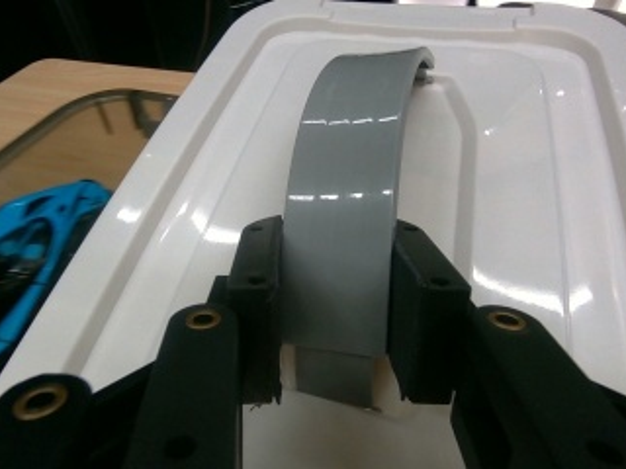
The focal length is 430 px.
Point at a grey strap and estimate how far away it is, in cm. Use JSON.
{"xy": [341, 208], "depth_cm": 9.2}
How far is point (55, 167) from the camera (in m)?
0.43
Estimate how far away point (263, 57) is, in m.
0.20
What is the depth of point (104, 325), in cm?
10.6
